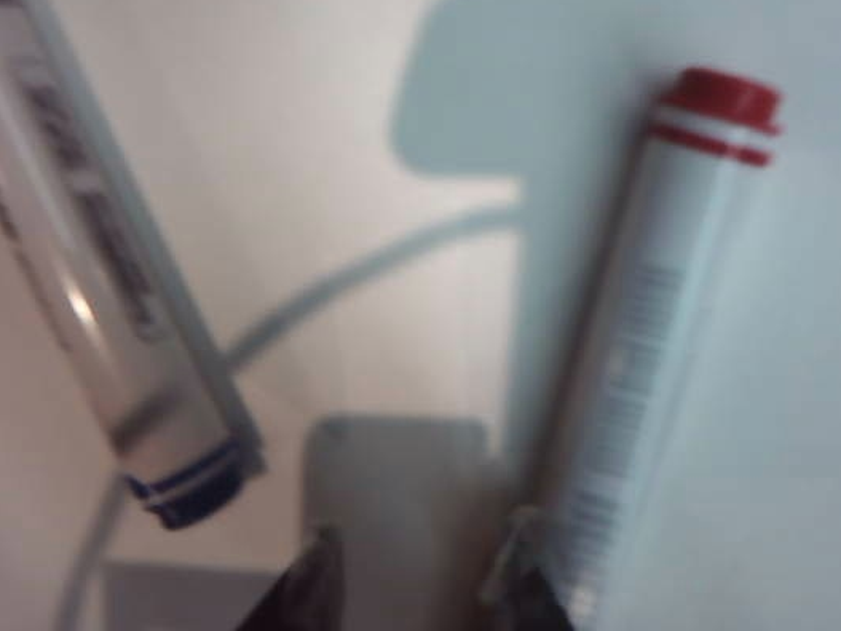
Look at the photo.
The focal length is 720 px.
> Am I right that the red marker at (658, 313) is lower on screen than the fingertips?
No.
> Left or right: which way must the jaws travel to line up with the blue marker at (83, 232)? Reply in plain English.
With the gripper as reference, the blue marker at (83, 232) sits to the left.
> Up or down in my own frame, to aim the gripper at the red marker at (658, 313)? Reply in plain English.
In the gripper's frame, the vertical direction toward the red marker at (658, 313) is up.
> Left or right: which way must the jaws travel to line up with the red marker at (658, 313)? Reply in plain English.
With the gripper as reference, the red marker at (658, 313) sits to the right.
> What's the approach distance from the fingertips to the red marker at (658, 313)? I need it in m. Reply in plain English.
Along where the gripper points, the separation between its tips and the red marker at (658, 313) is 0.018 m.
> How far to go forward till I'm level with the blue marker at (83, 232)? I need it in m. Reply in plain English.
Moving straight along its axis, the tool tip reaches the level of the blue marker at (83, 232) after 0.027 m.
